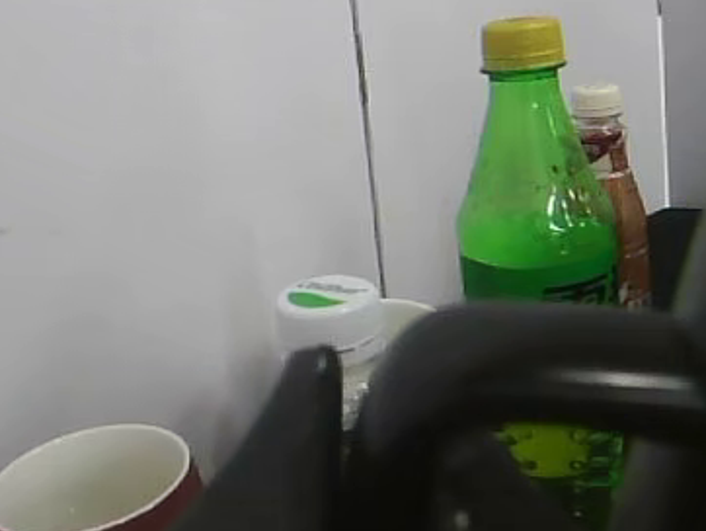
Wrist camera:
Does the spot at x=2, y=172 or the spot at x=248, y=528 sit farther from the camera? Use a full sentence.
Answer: Out of the spot at x=2, y=172 and the spot at x=248, y=528, the one further from the camera is the spot at x=2, y=172.
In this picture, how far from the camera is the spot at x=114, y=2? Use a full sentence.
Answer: From where the picture was taken, the spot at x=114, y=2 is about 17.8 inches away.
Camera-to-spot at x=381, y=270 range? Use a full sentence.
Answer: The z-distance from the camera to the spot at x=381, y=270 is 24.6 inches.
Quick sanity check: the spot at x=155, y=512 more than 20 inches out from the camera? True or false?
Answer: false
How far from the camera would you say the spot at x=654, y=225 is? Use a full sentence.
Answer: From where the picture was taken, the spot at x=654, y=225 is about 33.7 inches away.
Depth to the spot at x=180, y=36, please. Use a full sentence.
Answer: The spot at x=180, y=36 lies at roughly 19.0 inches from the camera.
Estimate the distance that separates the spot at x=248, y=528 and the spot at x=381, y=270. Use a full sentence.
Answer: The spot at x=248, y=528 and the spot at x=381, y=270 sit about 21.8 inches from each other.
